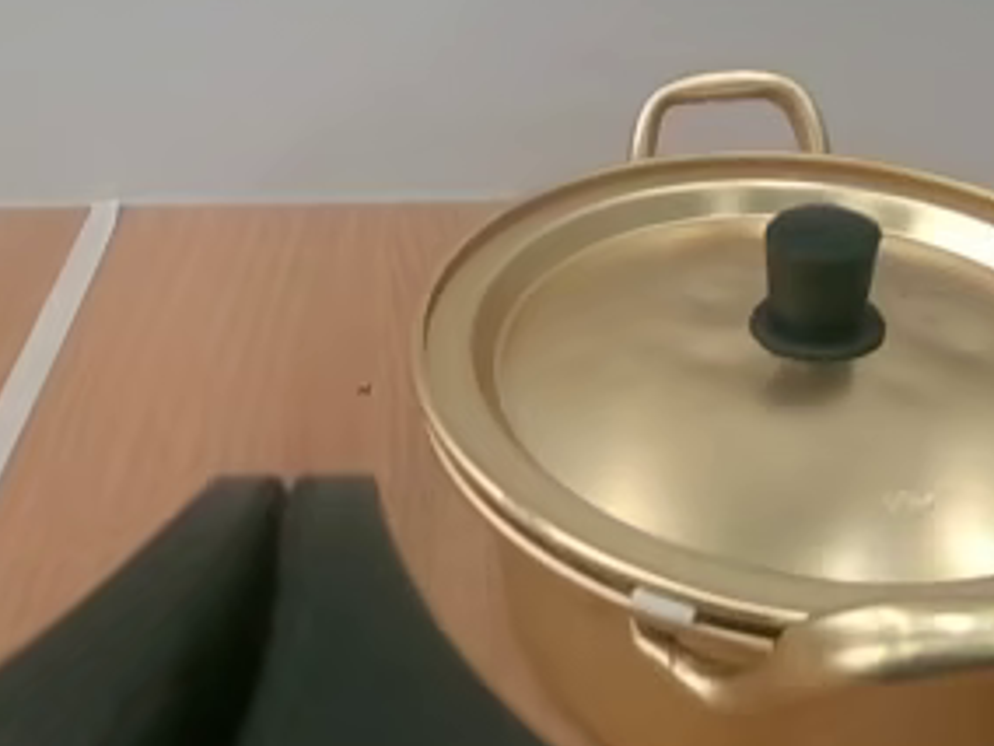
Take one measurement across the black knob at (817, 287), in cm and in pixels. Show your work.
True span: about 3.2 cm
Endpoints: (817, 204), (817, 358)
Span in the image = 358 - 204 = 154 px
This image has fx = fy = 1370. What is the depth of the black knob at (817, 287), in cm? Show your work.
Depth = focal length * true span / span in the image = 1370 * 3.2 / 154 = 28.5 cm
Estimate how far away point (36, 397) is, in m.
0.406
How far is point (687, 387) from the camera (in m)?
0.279
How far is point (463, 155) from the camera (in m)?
0.497
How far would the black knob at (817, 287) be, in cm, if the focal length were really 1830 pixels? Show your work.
Depth = focal length * true span / span in the image = 1830 * 3.2 / 154 = 38.0 cm
